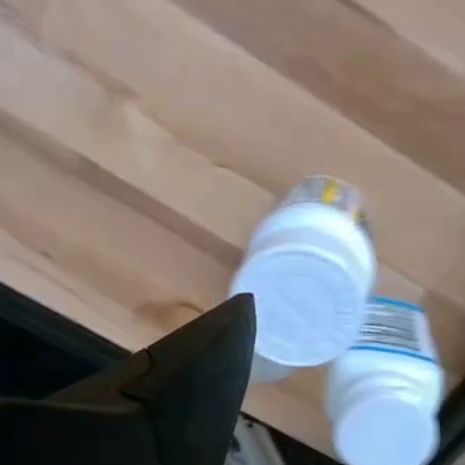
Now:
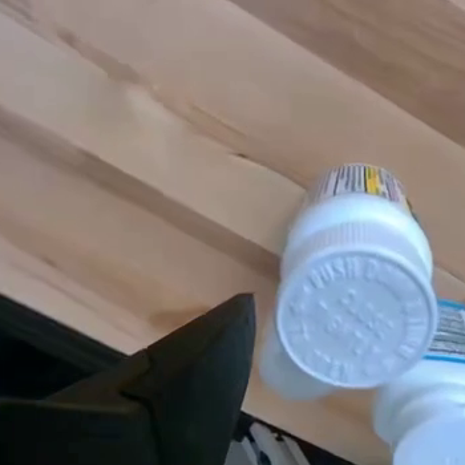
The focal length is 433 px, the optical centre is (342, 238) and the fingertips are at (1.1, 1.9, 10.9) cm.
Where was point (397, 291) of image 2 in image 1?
[331, 285]
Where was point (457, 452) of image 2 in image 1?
[388, 426]
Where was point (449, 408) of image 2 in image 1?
[384, 390]
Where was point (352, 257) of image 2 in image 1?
[296, 256]
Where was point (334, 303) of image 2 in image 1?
[280, 294]
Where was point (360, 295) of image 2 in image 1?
[302, 288]
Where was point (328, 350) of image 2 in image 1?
[274, 332]
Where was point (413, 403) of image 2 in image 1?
[356, 386]
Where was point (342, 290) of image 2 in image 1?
[287, 283]
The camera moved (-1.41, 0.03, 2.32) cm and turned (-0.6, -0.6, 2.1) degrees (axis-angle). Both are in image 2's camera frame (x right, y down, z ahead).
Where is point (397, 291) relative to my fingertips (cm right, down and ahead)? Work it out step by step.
Match in image 1: (331, 285)
Lens distortion: small
Corrected for the turn = (331, 285) rotated by (0.6, 0.6, -2.1) degrees = (337, 281)
Disparity in x = 337 − 397 = -60 px
Pixels from centre = 337 − 342 = -5 px
Depth = (focal length × move right − pixels from centre × move ahead) ÷ disparity = (433 × (-1.41) − (-5) × 2.32) ÷ (-60) = (-610.53 − (-11.6)) ÷ (-60) = -598.93 ÷ (-60) = 10.0 cm
Right of the camera = (x − centre x) × depth ÷ focal length = (397 − 342) × 10.0 ÷ 433 = 1.3 cm
Down from the camera = (y − centre y) × depth ÷ focal length = (291 − 238) × 10.0 ÷ 433 = 1.2 cm
Offset = (right, down, depth) − fingertips = (1.3, 1.2, 10.0) − (1.1, 1.9, 10.9) = (0.2, -0.7, -0.9) cm
Would closing now pinch that exact spot? yes
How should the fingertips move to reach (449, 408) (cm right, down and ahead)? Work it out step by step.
Match in image 1: (384, 390)
Lens distortion: small
Corrected for the turn = (384, 390) rotated by (0.6, 0.6, -2.1) degrees = (394, 383)
Disparity in x = 394 − 449 = -55 px
Pixels from centre = 394 − 342 = 52 px
Depth = (focal length × move right − pixels from centre × move ahead) ÷ disparity = (433 × (-1.41) − 52 × 2.32) ÷ (-55) = (-610.53 − 120.64) ÷ (-55) = -731.17 ÷ (-55) = 13.3 cm
Right of the camera = (x − centre x) × depth ÷ focal length = (449 − 342) × 13.3 ÷ 433 = 3.3 cm
Down from the camera = (y − centre y) × depth ÷ focal length = (408 − 238) × 13.3 ÷ 433 = 5.2 cm
Offset = (right, down, depth) − fingertips = (3.3, 5.2, 13.3) − (1.1, 1.9, 10.9) = (2.2, 3.3, 2.4) cm
Would closing now pinch that exact spot? no
